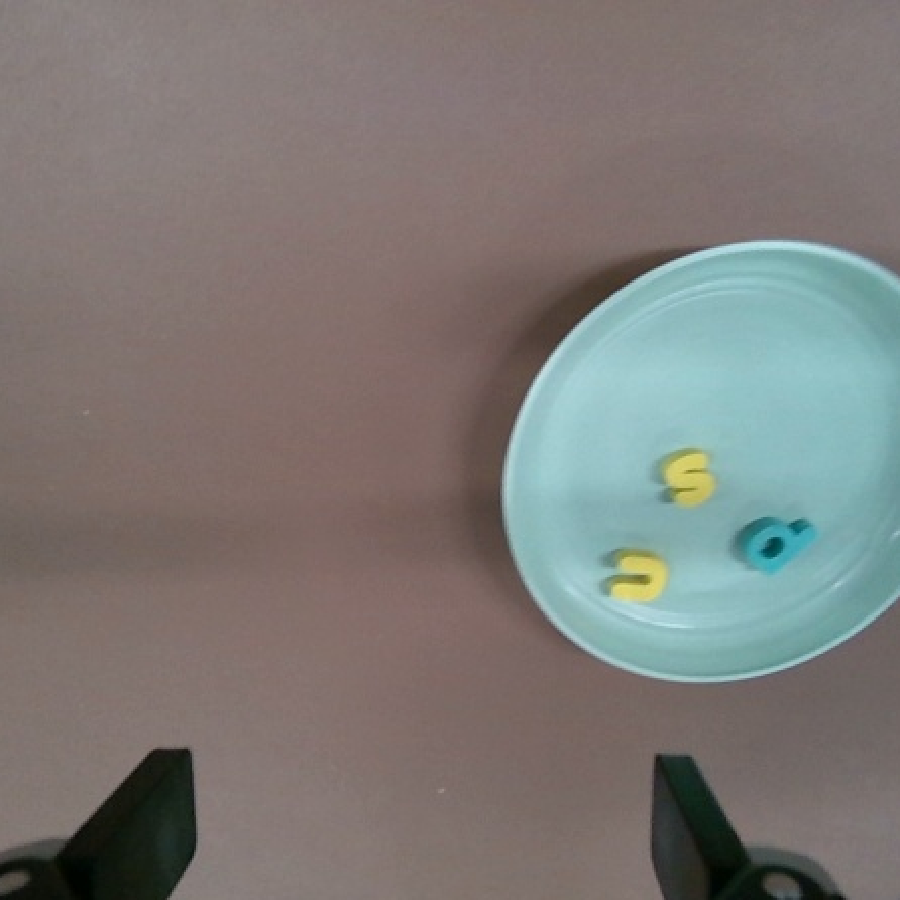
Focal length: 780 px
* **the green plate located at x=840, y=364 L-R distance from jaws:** 16.5 cm to the right
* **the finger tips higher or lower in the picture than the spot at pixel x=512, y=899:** higher
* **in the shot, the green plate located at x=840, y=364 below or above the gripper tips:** above
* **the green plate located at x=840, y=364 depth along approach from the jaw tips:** 17.7 cm
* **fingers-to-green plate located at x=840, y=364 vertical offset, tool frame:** 9.2 cm up
